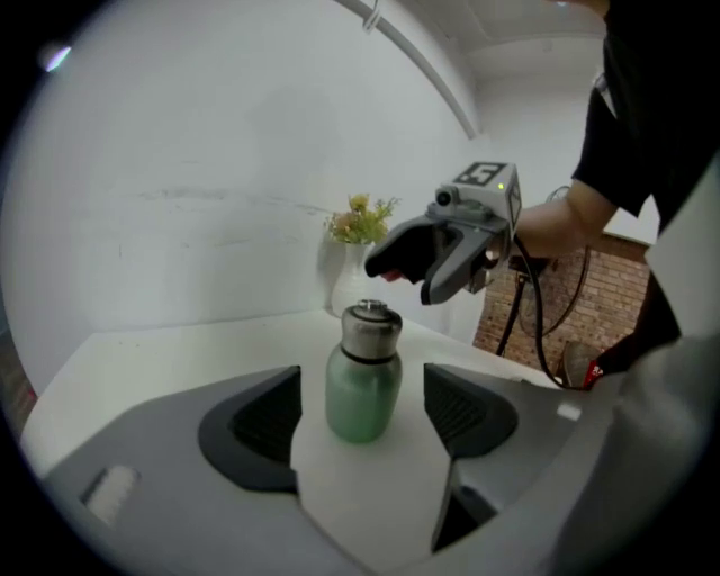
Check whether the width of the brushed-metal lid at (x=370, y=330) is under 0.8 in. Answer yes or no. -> No
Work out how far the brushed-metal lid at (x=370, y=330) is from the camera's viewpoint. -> About 4.7 in
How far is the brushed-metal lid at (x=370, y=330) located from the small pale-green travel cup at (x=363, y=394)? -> About 2.1 in
